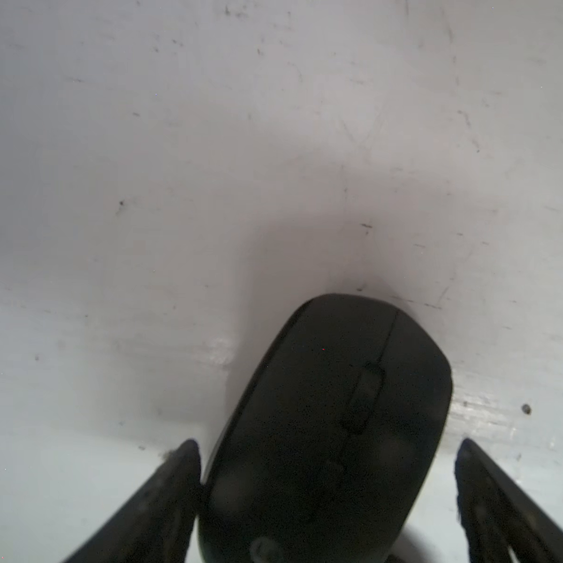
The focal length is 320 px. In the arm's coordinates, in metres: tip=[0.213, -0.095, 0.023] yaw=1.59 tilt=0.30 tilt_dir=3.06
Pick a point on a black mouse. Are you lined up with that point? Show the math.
Black mouse: pixel (316, 371)
Spot straight below the gripper: (326, 453)
Error right in the picture ≈ -0.003 m
Error up in the picture ≈ 0.028 m
Picture right, in the arm's axes = (cos(yaw), sin(yaw)) = (cos(1.59), sin(1.59)) = (-0.019, 1.000)
Picture up, in the arm's axes = (-sin(yaw), cos(yaw)) = (-1.000, -0.019)
Move = error right × picture right + error up × picture up = -0.003 × (-0.019, 1.000) + 0.028 × (-1.000, -0.019) = (-0.028, -0.004) m
Target = tip + move = (0.213, -0.095) + (-0.028, -0.004) = (0.185, -0.099) m
Distance to move = √((-0.028)² + (-0.004)²) = 0.028 m
Lined up (within 0.02 m)? 0.028 ≥ 0.02, so no
